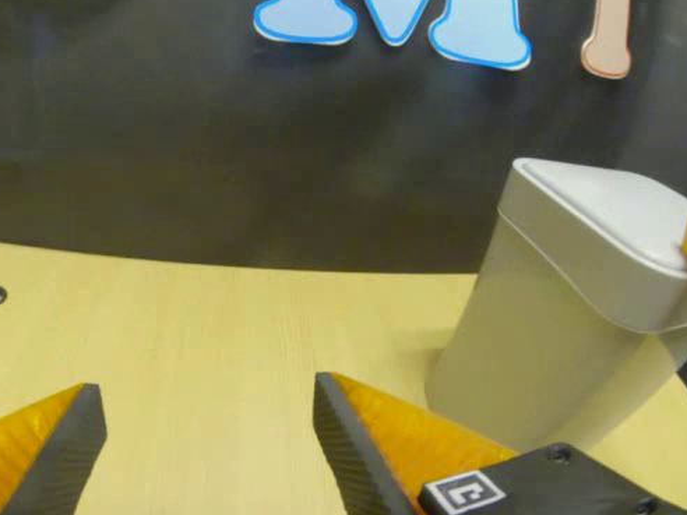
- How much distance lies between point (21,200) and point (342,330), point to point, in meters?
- Somewhere around 0.495 m.
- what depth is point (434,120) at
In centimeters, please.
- 57.8 cm.
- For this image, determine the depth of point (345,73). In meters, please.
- About 0.520 m from the camera.
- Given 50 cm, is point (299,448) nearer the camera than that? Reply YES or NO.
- YES
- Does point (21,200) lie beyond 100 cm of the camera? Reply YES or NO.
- NO
